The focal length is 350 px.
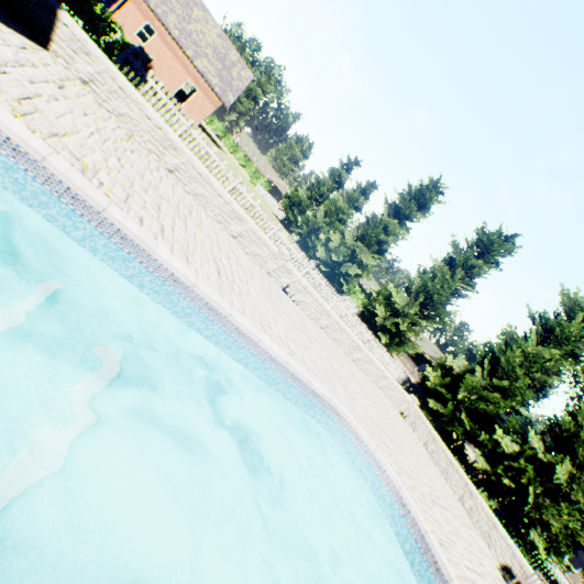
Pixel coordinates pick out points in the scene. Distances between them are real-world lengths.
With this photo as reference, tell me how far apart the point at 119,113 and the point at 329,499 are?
10.5 metres

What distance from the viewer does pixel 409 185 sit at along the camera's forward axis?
2947 centimetres

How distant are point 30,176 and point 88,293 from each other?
1.74m

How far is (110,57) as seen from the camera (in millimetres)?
10838

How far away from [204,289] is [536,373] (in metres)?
19.5

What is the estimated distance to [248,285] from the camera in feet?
28.4

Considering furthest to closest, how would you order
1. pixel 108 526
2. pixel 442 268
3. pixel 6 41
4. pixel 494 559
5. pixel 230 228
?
pixel 442 268 > pixel 494 559 > pixel 230 228 > pixel 6 41 > pixel 108 526

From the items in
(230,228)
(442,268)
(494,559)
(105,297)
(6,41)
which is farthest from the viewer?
(442,268)

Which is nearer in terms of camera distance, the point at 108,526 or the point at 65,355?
the point at 108,526

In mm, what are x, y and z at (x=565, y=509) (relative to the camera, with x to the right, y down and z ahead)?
(9996, 7939, 12489)

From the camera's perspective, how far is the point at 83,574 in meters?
4.20

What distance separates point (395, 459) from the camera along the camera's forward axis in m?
9.44

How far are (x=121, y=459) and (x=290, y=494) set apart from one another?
4.72m

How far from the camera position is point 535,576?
1113cm

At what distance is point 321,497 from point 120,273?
6.99m

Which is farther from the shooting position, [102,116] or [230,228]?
[230,228]

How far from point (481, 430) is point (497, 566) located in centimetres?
697

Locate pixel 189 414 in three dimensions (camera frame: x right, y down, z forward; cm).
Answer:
(-204, 246, 721)

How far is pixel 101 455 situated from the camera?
5402mm

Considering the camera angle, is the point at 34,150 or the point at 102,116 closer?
the point at 34,150

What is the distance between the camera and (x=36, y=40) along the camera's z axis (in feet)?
24.8

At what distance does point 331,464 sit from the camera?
857cm

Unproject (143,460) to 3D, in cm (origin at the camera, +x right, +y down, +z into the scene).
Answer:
(-245, 279, 597)
